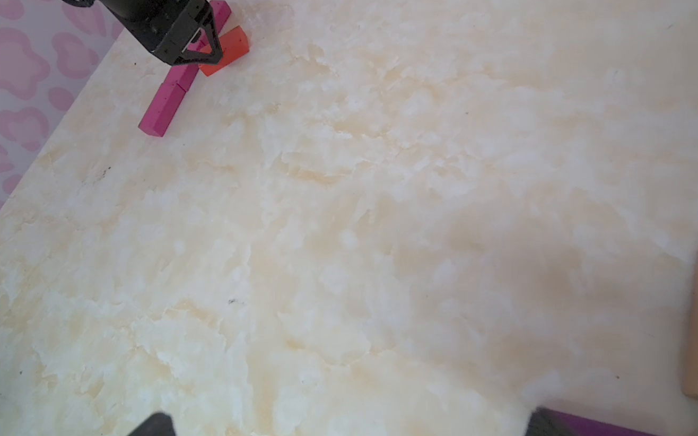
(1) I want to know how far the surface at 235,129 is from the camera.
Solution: 14.9 inches.
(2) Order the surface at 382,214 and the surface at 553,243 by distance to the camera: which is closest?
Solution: The surface at 553,243.
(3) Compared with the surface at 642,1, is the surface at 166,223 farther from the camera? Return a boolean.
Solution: True
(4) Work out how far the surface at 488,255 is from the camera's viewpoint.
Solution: 9.5 inches.
